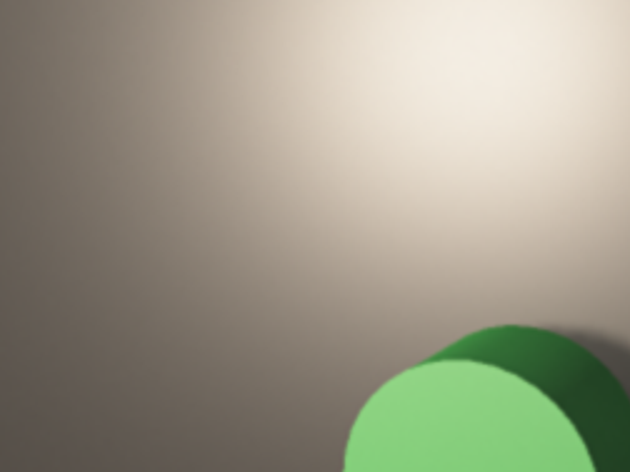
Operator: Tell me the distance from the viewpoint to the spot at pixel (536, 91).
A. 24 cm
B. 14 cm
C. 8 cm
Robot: A. 24 cm
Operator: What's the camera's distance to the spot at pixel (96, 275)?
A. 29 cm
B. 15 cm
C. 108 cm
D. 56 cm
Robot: A. 29 cm
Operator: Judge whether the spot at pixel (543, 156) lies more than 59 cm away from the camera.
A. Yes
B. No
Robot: B. No
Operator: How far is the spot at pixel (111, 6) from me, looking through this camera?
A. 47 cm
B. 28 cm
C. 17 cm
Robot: B. 28 cm
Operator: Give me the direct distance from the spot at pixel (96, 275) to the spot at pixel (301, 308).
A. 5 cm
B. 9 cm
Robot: A. 5 cm
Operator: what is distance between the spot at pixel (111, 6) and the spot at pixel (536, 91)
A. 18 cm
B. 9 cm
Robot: B. 9 cm
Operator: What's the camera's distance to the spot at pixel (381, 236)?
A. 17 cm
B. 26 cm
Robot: B. 26 cm
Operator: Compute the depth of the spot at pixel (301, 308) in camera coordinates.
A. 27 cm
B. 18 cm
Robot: A. 27 cm
